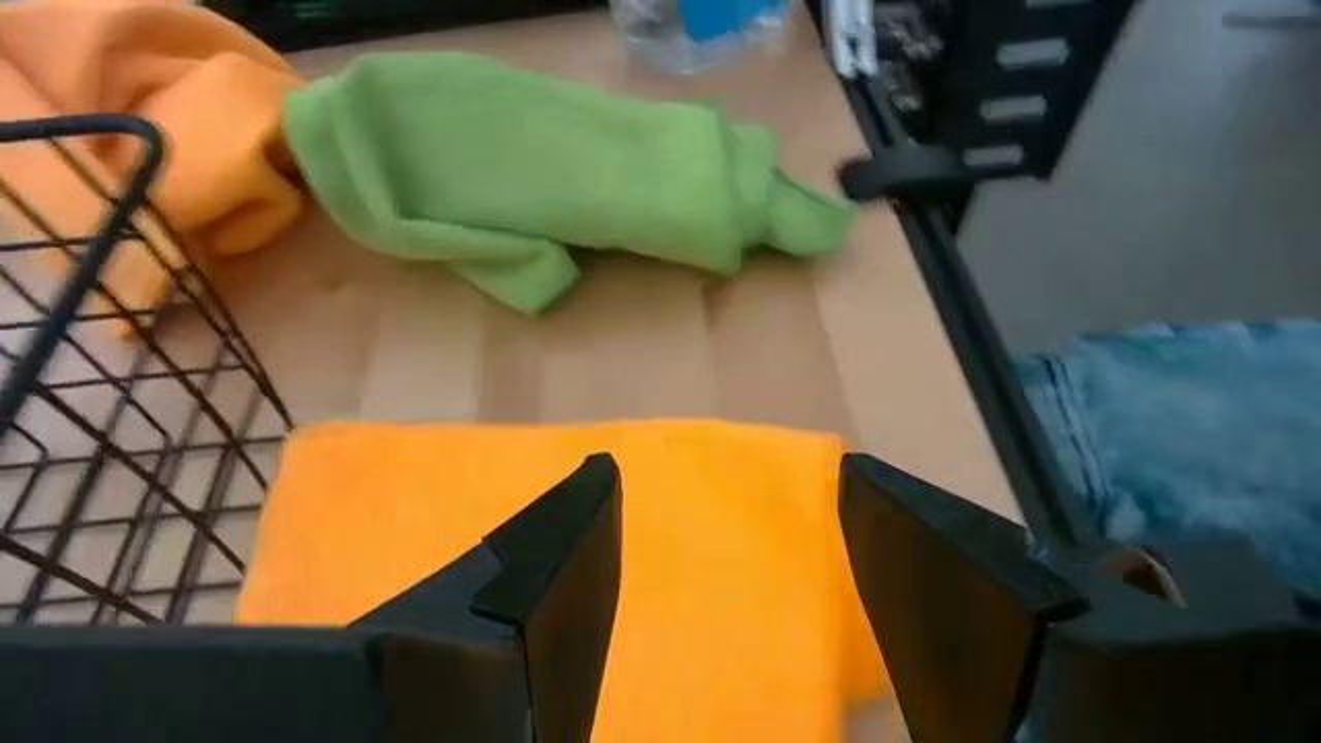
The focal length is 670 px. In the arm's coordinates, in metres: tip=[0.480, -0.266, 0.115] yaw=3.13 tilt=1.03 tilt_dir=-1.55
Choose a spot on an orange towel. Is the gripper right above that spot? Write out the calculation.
Orange towel: at (746, 653)
Where the gripper would land: (720, 654)
Offset right in the picture ≈ 0.006 m
Offset up in the picture ≈ 0.000 m
Picture right, in the arm's axes = (cos(yaw), sin(yaw)) = (cos(3.13), sin(3.13)) = (-1.000, 0.012)
Picture up, in the arm's axes = (-sin(yaw), cos(yaw)) = (-0.012, -1.000)
Move = offset right · picture right + offset up · picture up = 0.006 · (-1.000, 0.012) + 0.000 · (-0.012, -1.000) = (-0.006, 0.000) m
Goal = tip + move = (0.480, -0.266) + (-0.006, 0.000) = (0.474, -0.266) m
Distance to move = √((-0.006)² + 0.000²) = 0.006 m
Lined up (within 0.02 m)? 0.006 < 0.02, so yes
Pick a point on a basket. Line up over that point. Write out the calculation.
Basket: at (145, 415)
Where the gripper would land: (720, 654)
Offset right in the picture ≈ -0.228 m
Offset up in the picture ≈ 0.102 m
Picture right, in the arm's axes = (cos(yaw), sin(yaw)) = (cos(3.13), sin(3.13)) = (-1.000, 0.012)
Picture up, in the arm's axes = (-sin(yaw), cos(yaw)) = (-0.012, -1.000)
Move = offset right · picture right + offset up · picture up = -0.228 · (-1.000, 0.012) + 0.102 · (-0.012, -1.000) = (0.227, -0.105) m
Goal = tip + move = (0.480, -0.266) + (0.227, -0.105) = (0.707, -0.371) m
Distance to move = √(0.227² + (-0.105)²) = 0.250 m
Lined up before moving (within 0.02 m)? 0.250 ≥ 0.02, so no
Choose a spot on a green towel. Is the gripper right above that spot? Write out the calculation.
Green towel: at (479, 164)
Where the gripper would land: (720, 654)
Offset right in the picture ≈ -0.087 m
Offset up in the picture ≈ 0.176 m
Picture right, in the arm's axes = (cos(yaw), sin(yaw)) = (cos(3.13), sin(3.13)) = (-1.000, 0.012)
Picture up, in the arm's axes = (-sin(yaw), cos(yaw)) = (-0.012, -1.000)
Move = offset right · picture right + offset up · picture up = -0.087 · (-1.000, 0.012) + 0.176 · (-0.012, -1.000) = (0.085, -0.177) m
Goal = tip + move = (0.480, -0.266) + (0.085, -0.177) = (0.565, -0.443) m
Distance to move = √(0.085² + (-0.177)²) = 0.196 m
Lined up (within 0.02 m)? 0.196 ≥ 0.02, so no
